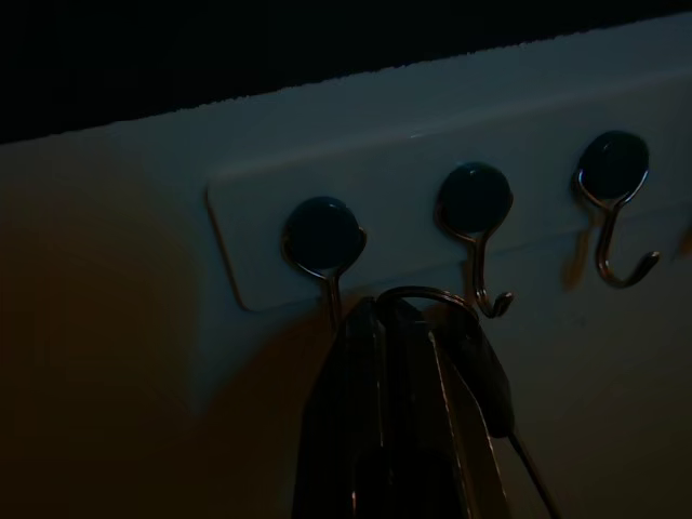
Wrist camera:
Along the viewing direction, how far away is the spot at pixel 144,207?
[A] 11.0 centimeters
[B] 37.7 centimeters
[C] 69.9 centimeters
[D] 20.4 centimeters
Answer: [A]
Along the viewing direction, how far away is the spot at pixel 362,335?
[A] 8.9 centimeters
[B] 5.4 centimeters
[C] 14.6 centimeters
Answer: [A]
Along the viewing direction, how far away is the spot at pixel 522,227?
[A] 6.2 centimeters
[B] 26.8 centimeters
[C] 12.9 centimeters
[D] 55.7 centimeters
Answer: [C]
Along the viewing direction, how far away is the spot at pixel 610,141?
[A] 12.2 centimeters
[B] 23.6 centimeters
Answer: [A]
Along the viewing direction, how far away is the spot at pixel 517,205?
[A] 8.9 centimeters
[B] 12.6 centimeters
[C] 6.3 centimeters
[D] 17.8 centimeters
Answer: [B]
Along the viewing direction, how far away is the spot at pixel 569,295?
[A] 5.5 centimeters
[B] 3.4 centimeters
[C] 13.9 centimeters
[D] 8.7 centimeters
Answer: [C]
